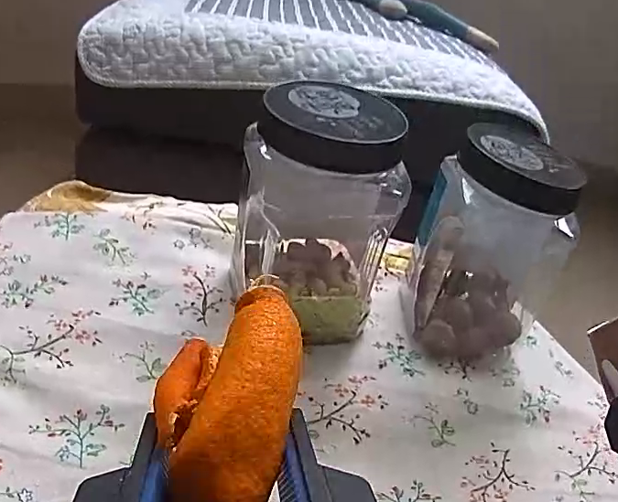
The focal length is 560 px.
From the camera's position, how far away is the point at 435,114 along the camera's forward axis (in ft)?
1.985

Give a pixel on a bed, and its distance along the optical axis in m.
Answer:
[289,53], 0.596 m

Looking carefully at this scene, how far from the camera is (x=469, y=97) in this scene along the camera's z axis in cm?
59.9

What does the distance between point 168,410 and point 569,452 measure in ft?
1.170

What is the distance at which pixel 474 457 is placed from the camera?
34.6cm

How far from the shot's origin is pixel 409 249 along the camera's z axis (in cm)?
51.4

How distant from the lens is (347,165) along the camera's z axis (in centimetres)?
31.4

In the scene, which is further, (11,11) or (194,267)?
(11,11)

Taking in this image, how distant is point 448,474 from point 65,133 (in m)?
1.075

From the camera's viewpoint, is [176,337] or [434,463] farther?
[176,337]

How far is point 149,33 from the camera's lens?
1.943ft

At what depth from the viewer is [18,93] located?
3.713ft

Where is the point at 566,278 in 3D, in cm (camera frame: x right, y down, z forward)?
(50.8, 4.5, 103.1)

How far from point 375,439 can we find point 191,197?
0.383 m

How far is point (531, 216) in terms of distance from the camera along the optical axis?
34.4 centimetres

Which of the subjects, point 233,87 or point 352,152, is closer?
point 352,152

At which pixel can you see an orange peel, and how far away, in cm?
[230, 420], 9.5 cm

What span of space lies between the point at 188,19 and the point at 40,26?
0.671 m

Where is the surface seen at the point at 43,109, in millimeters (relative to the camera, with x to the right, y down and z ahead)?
(-590, -334, 1157)

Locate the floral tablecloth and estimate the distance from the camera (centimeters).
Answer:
[16,382], 32.3 centimeters
